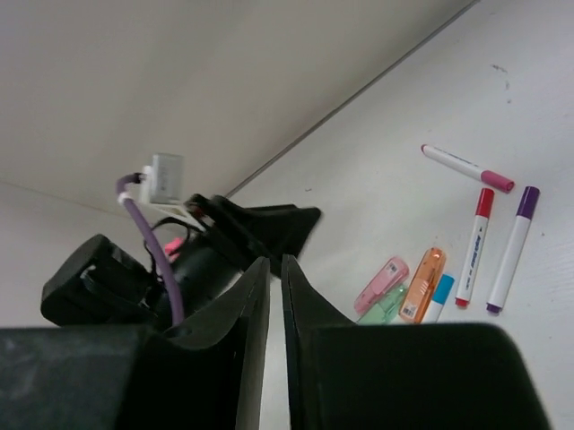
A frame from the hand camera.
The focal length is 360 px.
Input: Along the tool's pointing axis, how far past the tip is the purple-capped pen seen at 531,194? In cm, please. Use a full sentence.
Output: Projected onto the approach axis, the distance from the fingertips to the purple-capped pen seen at 531,194 comes to 14.3 centimeters.
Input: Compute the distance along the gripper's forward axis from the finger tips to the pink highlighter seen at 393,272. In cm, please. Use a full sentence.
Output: Measured along the approach axis, the fingertips are short of the pink highlighter seen at 393,272 by 13.5 centimeters.
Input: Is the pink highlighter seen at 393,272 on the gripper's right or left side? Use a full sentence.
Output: Horizontally, the pink highlighter seen at 393,272 is offset from the gripper to the right.
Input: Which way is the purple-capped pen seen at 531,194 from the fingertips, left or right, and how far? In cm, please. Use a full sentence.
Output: With respect to the gripper tips, the lateral displacement of the purple-capped pen seen at 531,194 is 23.1 centimeters right.
